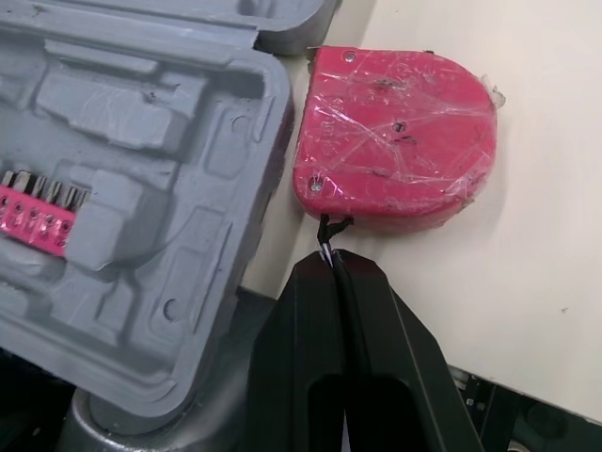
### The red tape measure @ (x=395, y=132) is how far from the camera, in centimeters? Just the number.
10.0

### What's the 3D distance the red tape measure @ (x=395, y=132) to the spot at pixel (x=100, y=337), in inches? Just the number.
4.6

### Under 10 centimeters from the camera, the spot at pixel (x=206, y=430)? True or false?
False.

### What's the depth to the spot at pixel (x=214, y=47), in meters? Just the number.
0.120

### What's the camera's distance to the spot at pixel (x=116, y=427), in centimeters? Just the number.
17.9

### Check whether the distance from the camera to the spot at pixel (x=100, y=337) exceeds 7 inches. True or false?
False.

